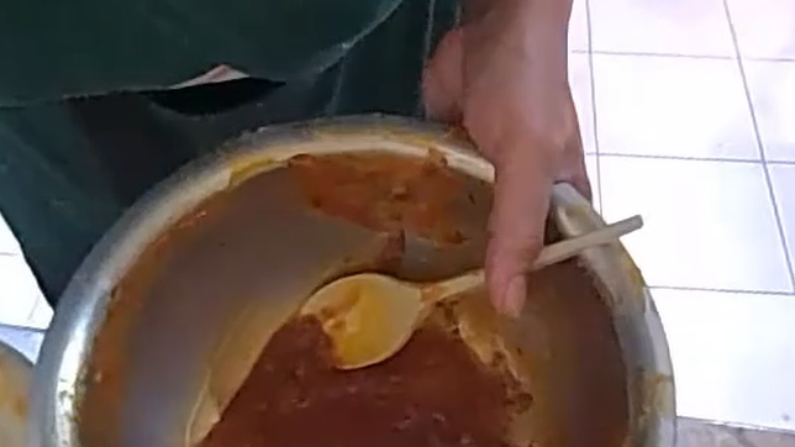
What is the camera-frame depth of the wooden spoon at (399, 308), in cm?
33.2
